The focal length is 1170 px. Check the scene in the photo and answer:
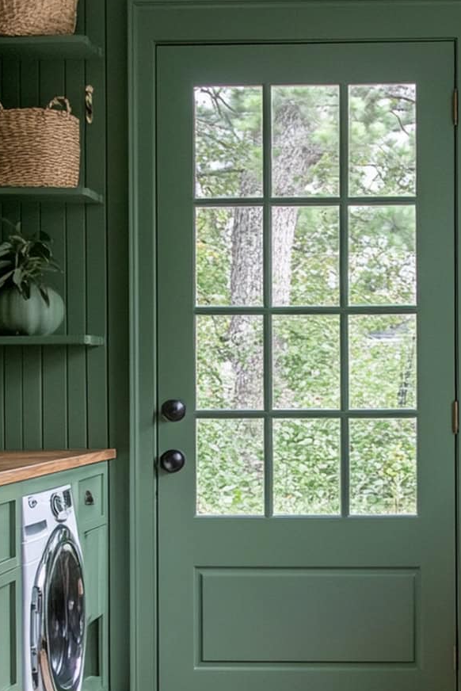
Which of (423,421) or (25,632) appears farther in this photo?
(423,421)

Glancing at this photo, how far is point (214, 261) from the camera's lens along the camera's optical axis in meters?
3.90

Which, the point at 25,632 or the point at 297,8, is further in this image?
the point at 297,8

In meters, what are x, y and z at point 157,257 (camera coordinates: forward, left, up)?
(3.91, 0.24, 0.29)

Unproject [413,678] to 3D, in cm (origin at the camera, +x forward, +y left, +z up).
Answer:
(372, -59, -108)

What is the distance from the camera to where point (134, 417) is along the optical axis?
12.7 ft

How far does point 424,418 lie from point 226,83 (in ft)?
4.15

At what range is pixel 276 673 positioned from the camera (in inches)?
148

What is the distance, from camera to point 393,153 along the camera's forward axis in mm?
3854

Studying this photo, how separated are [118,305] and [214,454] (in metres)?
0.59

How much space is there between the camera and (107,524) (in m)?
3.86

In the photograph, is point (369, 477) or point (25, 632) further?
point (369, 477)

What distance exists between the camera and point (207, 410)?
3.87 meters

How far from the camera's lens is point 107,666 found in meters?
3.82

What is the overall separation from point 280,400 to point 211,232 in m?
0.59

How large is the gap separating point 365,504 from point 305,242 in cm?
88

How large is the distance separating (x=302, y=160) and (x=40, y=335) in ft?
3.34

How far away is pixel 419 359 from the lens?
12.5 feet

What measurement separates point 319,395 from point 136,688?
1.14 metres

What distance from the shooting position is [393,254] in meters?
3.83

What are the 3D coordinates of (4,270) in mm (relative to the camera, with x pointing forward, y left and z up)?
(3883, 725, 236)
